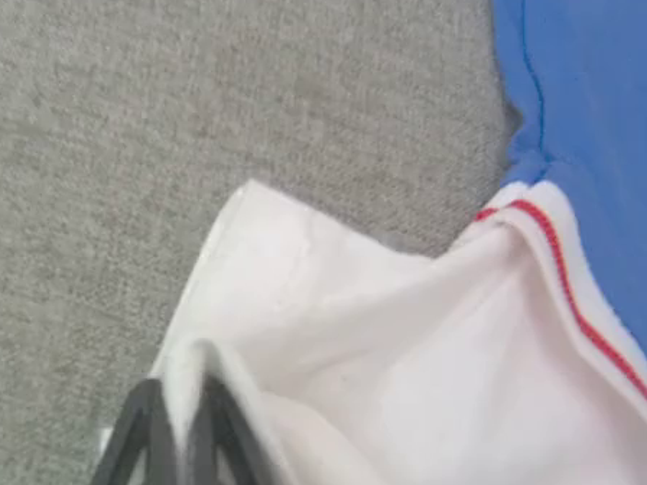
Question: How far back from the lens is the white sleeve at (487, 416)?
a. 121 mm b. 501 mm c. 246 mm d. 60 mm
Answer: a

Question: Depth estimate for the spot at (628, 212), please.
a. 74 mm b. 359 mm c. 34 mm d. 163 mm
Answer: d

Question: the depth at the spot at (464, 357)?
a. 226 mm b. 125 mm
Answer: b

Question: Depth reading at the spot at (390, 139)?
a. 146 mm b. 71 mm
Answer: a

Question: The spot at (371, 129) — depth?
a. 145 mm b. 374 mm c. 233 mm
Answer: a

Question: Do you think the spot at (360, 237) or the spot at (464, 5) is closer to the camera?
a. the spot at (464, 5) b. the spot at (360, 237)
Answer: b

